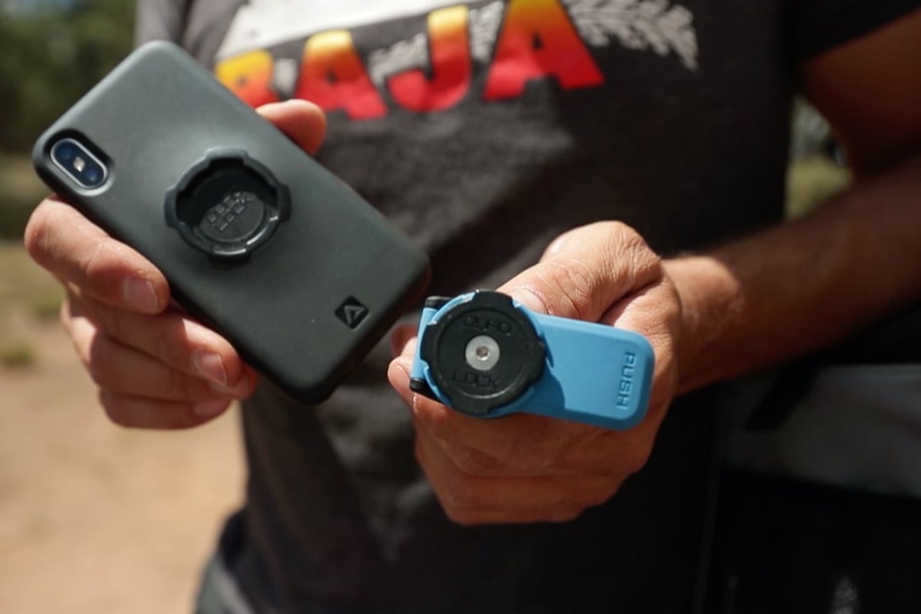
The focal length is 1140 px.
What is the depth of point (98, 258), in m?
0.397
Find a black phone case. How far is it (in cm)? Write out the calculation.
Pixel: (284, 269)
Edge pixels: (89, 93), (376, 339)
Span in the image = sqrt((376 - 89)**2 + (339 - 93)**2) = 378 px
Physical span ~ 14.0 cm
Depth = focal length * physical span / span in the image = 1140 * 14.0 / 378 = 42.2 cm
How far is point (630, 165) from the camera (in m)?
0.461
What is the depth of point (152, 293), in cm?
39.9
